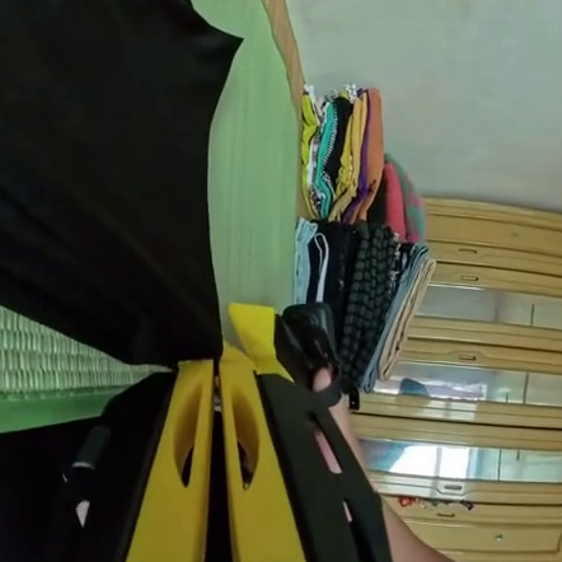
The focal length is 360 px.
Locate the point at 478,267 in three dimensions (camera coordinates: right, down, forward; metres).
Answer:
(0.730, -0.082, 1.261)

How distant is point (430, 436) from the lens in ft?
3.772

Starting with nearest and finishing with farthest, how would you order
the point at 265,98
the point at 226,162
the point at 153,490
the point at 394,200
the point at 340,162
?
1. the point at 153,490
2. the point at 226,162
3. the point at 265,98
4. the point at 340,162
5. the point at 394,200

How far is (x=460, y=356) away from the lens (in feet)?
3.978

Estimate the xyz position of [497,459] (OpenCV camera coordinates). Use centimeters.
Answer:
(83.6, 59.0, 110.3)

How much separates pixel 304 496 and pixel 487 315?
1395mm

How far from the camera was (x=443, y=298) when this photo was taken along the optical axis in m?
1.268

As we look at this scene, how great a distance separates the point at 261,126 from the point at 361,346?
1.288ft

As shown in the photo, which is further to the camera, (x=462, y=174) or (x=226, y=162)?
(x=462, y=174)

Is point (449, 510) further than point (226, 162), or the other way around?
point (449, 510)

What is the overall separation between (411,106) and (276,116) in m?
0.580

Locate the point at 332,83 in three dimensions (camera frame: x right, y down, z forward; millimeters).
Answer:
(141, -497, 856)

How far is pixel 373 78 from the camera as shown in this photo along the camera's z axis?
0.834 metres

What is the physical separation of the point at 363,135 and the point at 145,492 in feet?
2.755

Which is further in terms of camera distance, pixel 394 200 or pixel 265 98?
pixel 394 200

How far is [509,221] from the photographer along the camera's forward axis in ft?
4.259

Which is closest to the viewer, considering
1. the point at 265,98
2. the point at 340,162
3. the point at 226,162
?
the point at 226,162

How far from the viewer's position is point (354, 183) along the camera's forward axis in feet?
2.487

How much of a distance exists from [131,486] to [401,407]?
4.162 feet

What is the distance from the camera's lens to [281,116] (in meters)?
0.561

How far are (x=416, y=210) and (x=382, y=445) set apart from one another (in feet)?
2.580

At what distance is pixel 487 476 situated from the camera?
109.1cm

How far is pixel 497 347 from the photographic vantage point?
1.206 metres
